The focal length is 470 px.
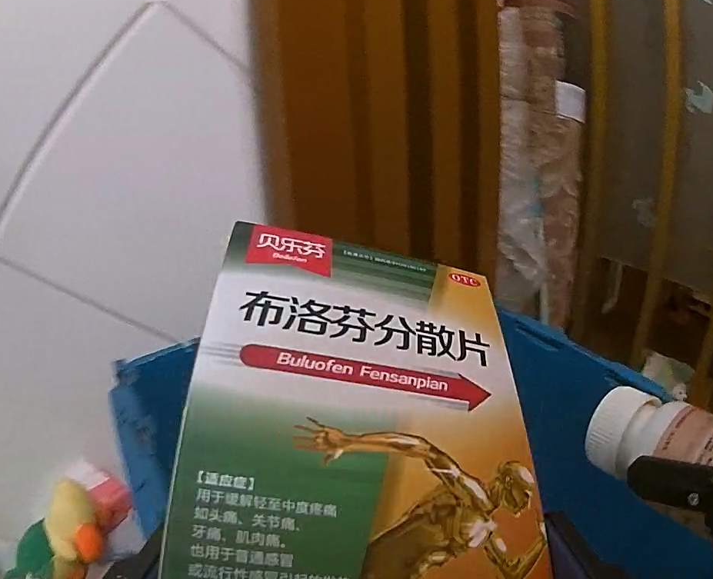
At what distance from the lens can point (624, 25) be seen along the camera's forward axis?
1.020 m

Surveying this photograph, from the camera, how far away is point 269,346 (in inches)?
4.35

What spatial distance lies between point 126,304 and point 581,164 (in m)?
1.112

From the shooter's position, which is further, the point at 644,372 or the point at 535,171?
the point at 644,372

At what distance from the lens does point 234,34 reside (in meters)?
0.664

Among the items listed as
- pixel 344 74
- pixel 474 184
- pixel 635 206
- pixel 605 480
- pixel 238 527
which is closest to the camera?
pixel 238 527

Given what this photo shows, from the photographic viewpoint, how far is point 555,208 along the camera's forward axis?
3.656 feet

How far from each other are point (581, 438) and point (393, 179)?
0.494 m

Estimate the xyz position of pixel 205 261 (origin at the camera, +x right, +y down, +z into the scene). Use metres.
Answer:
(-0.242, -0.052, 0.740)

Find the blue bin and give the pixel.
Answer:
[621,481]

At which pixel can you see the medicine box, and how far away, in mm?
(359, 520), 87 mm

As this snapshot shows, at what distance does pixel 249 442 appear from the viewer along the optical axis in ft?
0.302

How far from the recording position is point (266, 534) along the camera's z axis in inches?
3.18

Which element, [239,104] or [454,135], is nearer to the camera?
[239,104]

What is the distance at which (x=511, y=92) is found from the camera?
3.319ft

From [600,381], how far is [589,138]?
1010mm

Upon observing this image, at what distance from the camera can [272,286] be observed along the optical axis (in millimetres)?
126

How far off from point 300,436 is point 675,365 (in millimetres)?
1573

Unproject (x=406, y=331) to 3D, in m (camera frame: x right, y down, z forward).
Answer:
(0.013, 0.011, 0.126)
